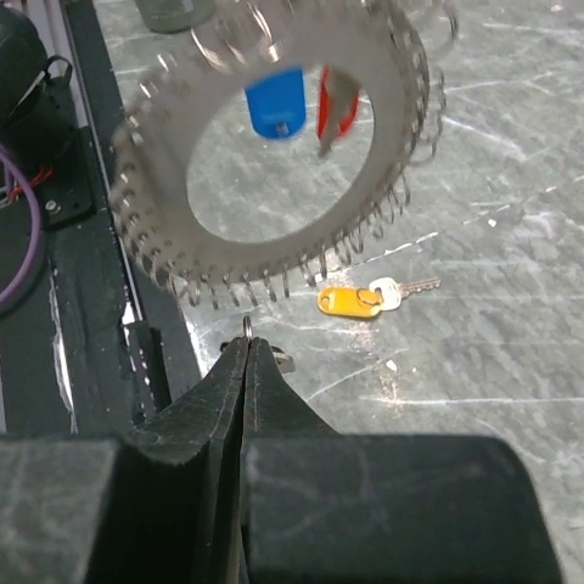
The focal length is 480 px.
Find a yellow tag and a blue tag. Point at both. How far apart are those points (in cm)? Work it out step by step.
Yellow tag: pixel (358, 303), depth ≈ 35.8 cm
Blue tag: pixel (276, 97), depth ≈ 17.4 cm
Gap in the image plane ≈ 10.4 cm
Depth gap = 35.8 - 17.4 = 18.4 cm
Distance = sqrt(gap in the image plane^2 + depth gap^2) = sqrt(10.4^2 + 18.4^2) = 21.1 cm
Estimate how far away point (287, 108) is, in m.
0.180
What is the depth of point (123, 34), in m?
0.558
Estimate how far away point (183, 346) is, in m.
0.377
